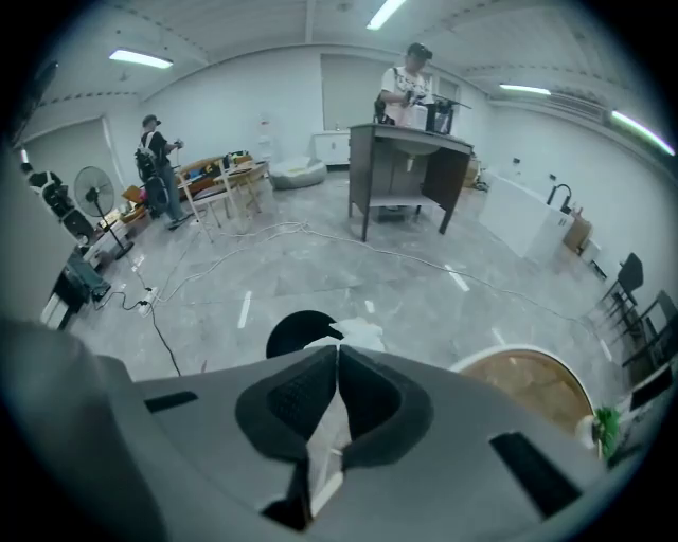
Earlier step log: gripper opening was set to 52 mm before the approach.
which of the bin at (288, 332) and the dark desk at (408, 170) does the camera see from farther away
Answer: the dark desk
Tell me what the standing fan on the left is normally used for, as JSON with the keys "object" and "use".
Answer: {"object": "standing fan", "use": "moving air to cool a room"}
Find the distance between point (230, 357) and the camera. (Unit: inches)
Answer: about 21.7 inches
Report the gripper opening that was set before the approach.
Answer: 52 mm
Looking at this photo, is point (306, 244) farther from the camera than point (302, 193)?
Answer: no
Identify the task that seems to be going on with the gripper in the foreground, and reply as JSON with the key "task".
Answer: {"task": "handling crumpled white material near a round black object"}
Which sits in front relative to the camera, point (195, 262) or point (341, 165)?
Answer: point (195, 262)
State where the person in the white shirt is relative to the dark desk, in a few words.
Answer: Behind the dark desk
